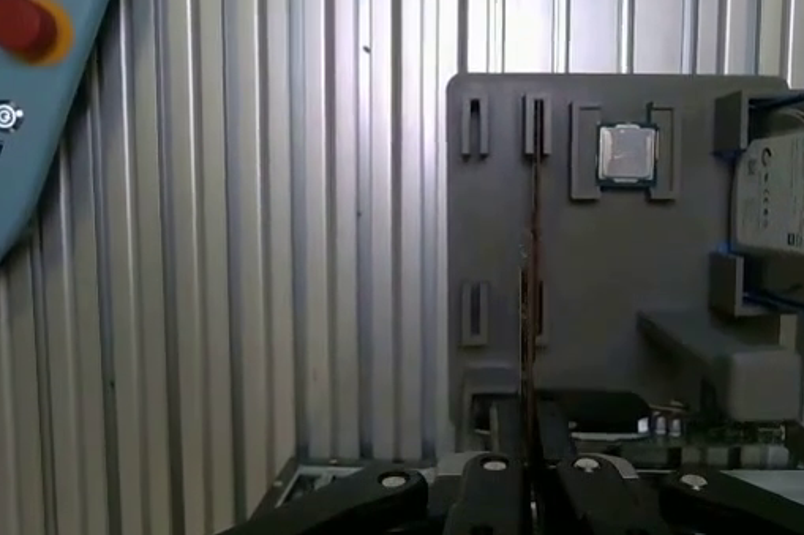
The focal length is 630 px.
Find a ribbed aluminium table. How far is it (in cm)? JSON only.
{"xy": [293, 182], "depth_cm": 37.6}
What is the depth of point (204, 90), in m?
0.369
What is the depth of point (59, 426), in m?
0.384
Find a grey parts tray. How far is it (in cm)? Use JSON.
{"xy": [608, 291], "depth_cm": 37.9}
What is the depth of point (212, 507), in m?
0.392
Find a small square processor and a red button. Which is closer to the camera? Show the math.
Small square processor: at (627, 155), depth ≈ 36.1 cm
Red button: at (18, 22), depth ≈ 31.4 cm
Compare the depths: 31.4 < 36.1
Answer: red button
